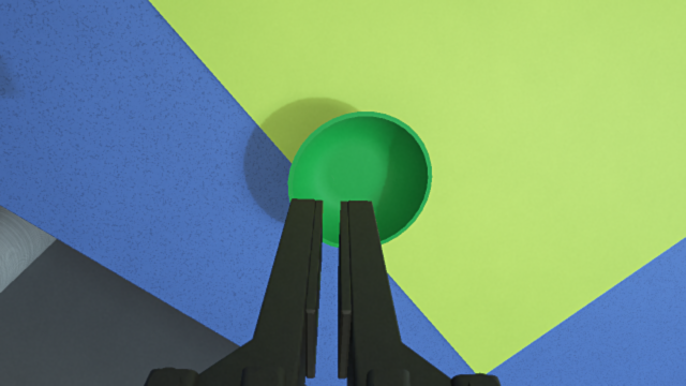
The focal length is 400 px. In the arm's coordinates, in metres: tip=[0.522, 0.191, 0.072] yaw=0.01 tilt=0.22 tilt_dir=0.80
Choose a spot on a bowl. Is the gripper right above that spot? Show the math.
Bowl: at (363, 172)
Where the gripper would land: (297, 122)
Offset right in the image ~ 0.048 m
Offset up in the image ~ -0.034 m
Image right, in the arm's axes = (cos(yaw), sin(yaw)) = (cos(0.01), sin(0.01)) = (1.000, 0.010)
Image up, in the arm's axes = (-sin(yaw), cos(yaw)) = (-0.010, 1.000)
Move = offset right * image right + offset up * image up = 0.048 * (1.000, 0.010) + (-0.034) * (-0.010, 1.000) = (0.048, -0.034) m
Target = tip + move = (0.522, 0.191) + (0.048, -0.034) = (0.570, 0.157) m
Length of the move = sqrt(0.048**2 + (-0.034)**2) = 0.059 m
Lined up (within 0.02 m)? 0.059 >= 0.02, so no
